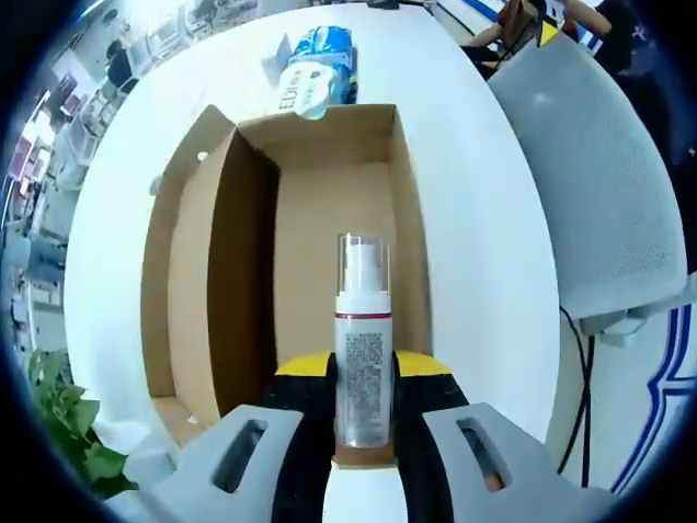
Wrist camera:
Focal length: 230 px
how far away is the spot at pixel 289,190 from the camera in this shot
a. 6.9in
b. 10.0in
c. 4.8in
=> b.
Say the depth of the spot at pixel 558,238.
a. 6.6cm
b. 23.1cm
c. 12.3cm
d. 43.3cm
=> b.
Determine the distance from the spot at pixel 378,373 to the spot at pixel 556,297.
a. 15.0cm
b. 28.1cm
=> b.
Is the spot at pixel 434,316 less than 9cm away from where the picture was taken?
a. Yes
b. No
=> b.
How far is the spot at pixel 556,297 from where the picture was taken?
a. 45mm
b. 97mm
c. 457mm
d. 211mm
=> d.
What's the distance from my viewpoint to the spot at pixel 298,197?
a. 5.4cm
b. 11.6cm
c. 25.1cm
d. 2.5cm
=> c.
